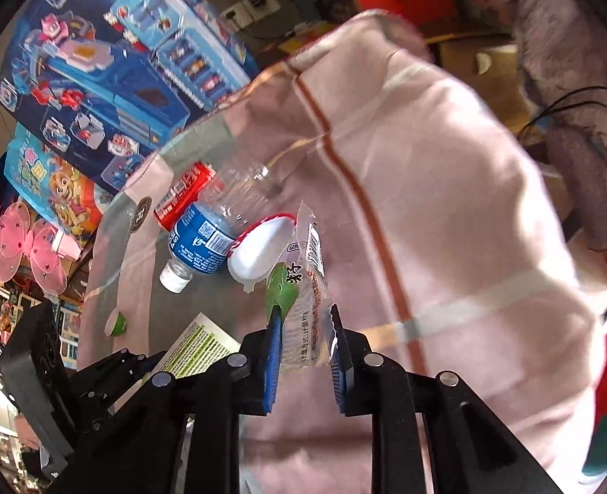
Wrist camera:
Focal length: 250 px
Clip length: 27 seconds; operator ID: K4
Which is nearer to the camera, would you say: pixel (215, 210) or pixel (226, 265)?
Answer:
pixel (215, 210)
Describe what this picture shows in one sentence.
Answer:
A black gripper holds a plastic packet over a pink cloth with stripes, with a bottle, a red wrapper and other litter nearby and colourful toy boxes at the upper left.
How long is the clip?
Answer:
27 seconds
Estimate the distance from the camera to pixel (240, 203).
Answer:
8 inches
How much distance separates the camera from the point at (280, 289)?
Answer:
5 inches
What's the distance to pixel (322, 115) from the camera position?
Answer:
10 inches
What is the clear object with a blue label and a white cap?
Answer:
A plastic bottle
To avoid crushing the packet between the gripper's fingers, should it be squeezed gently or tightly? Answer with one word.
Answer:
Gently
